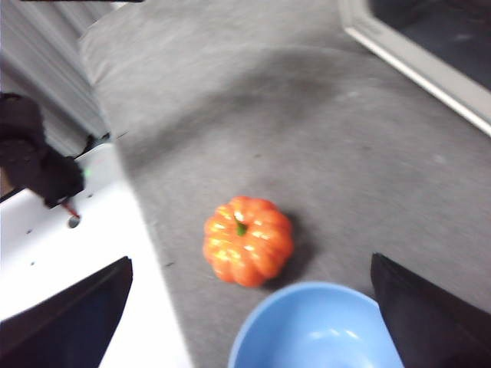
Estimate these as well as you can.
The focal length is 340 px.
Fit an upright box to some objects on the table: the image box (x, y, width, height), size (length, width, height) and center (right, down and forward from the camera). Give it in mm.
1. orange pumpkin: [203, 196, 90, 91]; [79, 76, 54]; [5, 58, 325] mm

